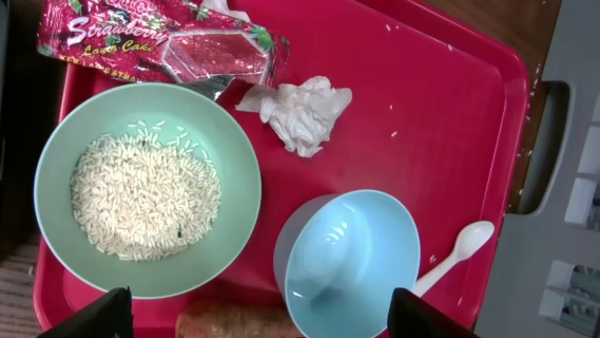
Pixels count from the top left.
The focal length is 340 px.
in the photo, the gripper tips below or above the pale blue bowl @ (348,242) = below
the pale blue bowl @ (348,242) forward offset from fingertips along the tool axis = 17.2 centimetres
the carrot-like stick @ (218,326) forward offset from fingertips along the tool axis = 8.9 centimetres
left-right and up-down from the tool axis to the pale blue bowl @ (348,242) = right: 7.4 centimetres, down: 10.2 centimetres
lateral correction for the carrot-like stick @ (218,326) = left
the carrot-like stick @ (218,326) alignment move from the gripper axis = left: 2.9 centimetres, down: 10.9 centimetres
